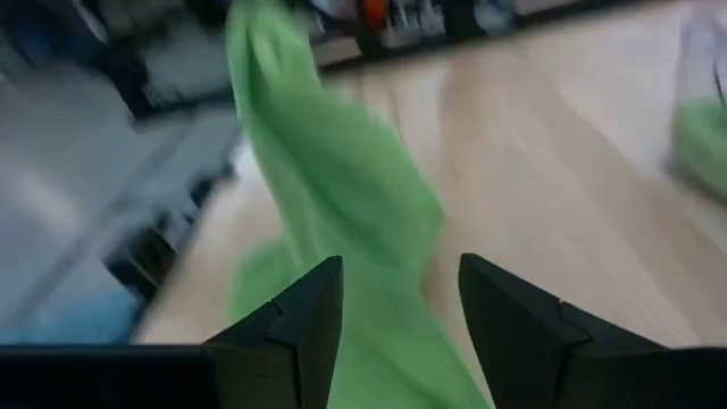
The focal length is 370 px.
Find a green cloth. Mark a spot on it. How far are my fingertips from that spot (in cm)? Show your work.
Where the fingertips would meet: at (400, 269), depth ≈ 10.9 cm
Green cloth: at (700, 115), depth ≈ 26.0 cm
Forward = object depth - fingertip depth = 26.0 - 10.9 = 15.1 cm
Right of the fingertips ≈ 22.9 cm
Down from the fingertips ≈ -8.4 cm
Straight-line distance = √(forward² + right² + down²) = √(15.1² + 22.9² + (-8.4)²) = 28.7 cm
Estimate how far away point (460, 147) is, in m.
0.388
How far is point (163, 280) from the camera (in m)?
0.328
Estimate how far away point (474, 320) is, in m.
0.094
